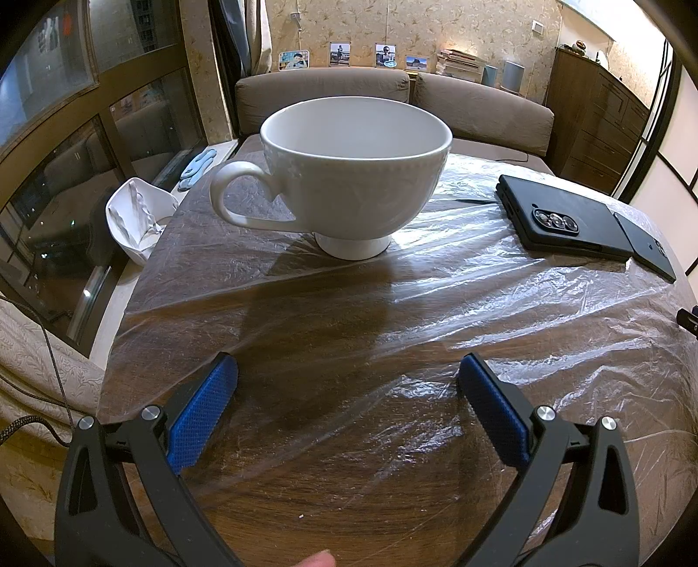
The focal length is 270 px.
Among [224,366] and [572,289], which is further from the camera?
[572,289]

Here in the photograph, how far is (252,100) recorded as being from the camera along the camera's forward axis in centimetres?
112.6

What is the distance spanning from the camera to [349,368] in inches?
4.23

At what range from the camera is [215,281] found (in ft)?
0.435

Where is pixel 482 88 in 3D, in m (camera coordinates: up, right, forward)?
(1.073, 0.745, 1.029)

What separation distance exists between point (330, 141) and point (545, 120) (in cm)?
179.6

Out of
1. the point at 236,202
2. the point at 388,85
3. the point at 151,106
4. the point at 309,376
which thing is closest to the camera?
the point at 309,376

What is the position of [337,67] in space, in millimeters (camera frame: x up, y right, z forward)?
(1144, -47, 1070)

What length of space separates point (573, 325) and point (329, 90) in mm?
1442

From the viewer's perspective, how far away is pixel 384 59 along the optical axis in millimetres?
1133

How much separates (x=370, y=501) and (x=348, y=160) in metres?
0.119

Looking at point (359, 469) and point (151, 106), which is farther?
point (151, 106)

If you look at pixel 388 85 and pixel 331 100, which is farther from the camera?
pixel 388 85

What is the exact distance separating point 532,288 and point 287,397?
143 millimetres

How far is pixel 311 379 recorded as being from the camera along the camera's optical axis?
0.343ft

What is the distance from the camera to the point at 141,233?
792 millimetres

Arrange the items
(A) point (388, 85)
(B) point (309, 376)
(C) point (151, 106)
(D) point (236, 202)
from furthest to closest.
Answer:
(A) point (388, 85) > (C) point (151, 106) > (D) point (236, 202) > (B) point (309, 376)

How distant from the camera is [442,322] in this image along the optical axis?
0.119 meters

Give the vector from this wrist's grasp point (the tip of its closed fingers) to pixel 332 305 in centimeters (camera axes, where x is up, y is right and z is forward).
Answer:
(2.5, -0.6, -0.6)

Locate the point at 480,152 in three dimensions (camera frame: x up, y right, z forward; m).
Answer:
(0.707, 0.717, 1.173)

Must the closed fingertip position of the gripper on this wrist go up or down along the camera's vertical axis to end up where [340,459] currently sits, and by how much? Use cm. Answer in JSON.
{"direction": "down", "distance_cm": 3.1}

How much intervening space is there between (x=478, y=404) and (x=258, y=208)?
0.546ft

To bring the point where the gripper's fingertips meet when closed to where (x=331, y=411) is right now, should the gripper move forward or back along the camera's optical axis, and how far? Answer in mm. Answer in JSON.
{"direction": "back", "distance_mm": 34}

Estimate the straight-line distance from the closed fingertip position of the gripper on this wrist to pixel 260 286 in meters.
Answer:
0.055

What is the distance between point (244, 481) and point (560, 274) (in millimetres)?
208

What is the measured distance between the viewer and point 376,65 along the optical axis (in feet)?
3.808

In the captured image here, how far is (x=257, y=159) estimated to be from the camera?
0.697 ft
